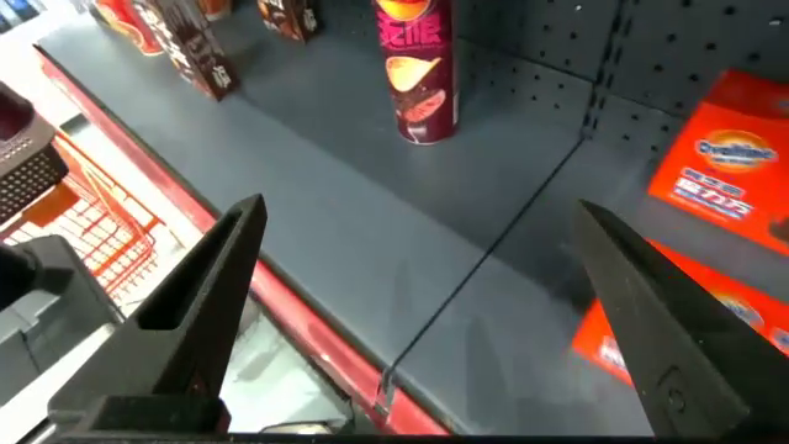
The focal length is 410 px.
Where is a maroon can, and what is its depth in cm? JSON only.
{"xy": [414, 20], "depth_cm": 28.8}
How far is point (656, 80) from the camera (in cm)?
29.6
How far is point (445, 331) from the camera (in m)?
0.30
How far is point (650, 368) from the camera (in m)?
0.09
